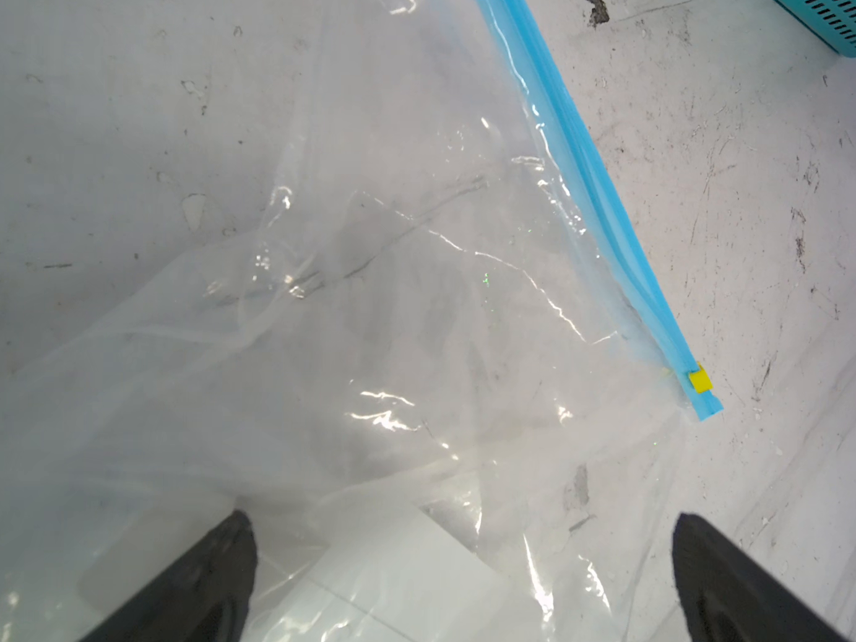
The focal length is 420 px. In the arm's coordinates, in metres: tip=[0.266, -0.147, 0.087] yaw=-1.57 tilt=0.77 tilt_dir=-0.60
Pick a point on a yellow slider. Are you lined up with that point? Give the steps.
Yellow slider: pixel (701, 379)
Where the gripper would land if lowered straight down: (373, 474)
Offset right in the image ≈ 0.198 m
Offset up in the image ≈ 0.029 m
Image right, in the arm's axes = (cos(yaw), sin(yaw)) = (cos(-1.57), sin(-1.57)) = (0.001, -1.000)
Image up, in the arm's axes = (-sin(yaw), cos(yaw)) = (1.000, 0.001)
Move = offset right · image right + offset up · image up = 0.198 · (0.001, -1.000) + 0.029 · (1.000, 0.001) = (0.029, -0.198) m
Target = tip + move = (0.266, -0.147) + (0.029, -0.198) = (0.295, -0.345) m
Distance to move = √(0.029² + (-0.198)²) = 0.200 m
Lined up (within 0.02 m)? 0.200 ≥ 0.02, so no
